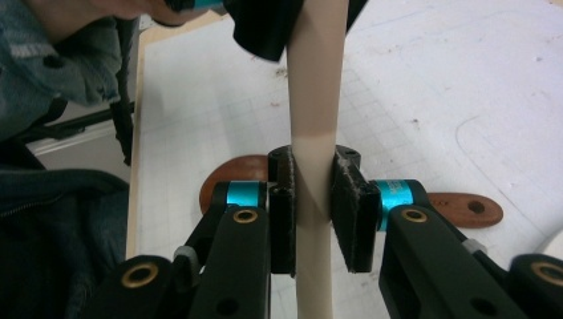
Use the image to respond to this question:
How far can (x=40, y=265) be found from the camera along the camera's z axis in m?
0.259

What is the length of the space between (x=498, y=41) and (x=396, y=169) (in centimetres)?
21.7

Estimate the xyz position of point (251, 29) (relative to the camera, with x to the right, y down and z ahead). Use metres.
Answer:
(-0.008, -0.034, 0.075)

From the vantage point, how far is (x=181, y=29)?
45.1 cm

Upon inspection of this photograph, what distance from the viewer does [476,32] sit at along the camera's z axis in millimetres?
332

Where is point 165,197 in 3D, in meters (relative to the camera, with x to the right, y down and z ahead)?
(-0.102, 0.034, 0.251)

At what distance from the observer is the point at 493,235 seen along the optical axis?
7.50 inches

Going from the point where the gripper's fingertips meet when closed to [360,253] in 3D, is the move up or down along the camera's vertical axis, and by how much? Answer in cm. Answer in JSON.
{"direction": "down", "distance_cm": 1.9}

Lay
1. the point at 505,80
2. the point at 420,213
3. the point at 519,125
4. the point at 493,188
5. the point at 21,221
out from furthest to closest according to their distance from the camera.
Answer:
the point at 21,221
the point at 505,80
the point at 519,125
the point at 493,188
the point at 420,213

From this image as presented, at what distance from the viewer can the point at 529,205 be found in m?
0.200

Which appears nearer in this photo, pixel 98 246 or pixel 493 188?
pixel 493 188

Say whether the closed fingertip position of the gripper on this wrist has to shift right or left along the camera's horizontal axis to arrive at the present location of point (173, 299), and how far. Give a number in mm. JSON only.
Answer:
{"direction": "left", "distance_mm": 28}

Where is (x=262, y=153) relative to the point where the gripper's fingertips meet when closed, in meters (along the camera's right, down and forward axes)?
(-0.027, -0.011, 0.154)

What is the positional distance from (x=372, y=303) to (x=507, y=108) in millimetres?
214

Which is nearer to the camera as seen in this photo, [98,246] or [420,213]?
[420,213]

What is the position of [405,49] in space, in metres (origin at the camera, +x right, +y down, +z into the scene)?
(0.143, -0.126, 0.332)

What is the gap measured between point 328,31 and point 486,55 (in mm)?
326

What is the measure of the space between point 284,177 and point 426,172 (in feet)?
0.605

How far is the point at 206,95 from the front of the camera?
0.335 m

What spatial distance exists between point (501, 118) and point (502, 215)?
10.7cm

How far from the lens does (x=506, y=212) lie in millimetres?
199

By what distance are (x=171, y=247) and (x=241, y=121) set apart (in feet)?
0.452

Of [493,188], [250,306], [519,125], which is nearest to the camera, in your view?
[250,306]

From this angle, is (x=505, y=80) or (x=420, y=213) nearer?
(x=420, y=213)

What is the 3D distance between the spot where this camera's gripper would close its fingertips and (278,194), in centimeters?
3.8

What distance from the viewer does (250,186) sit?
0.082 m

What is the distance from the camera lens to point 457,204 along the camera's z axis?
194 millimetres
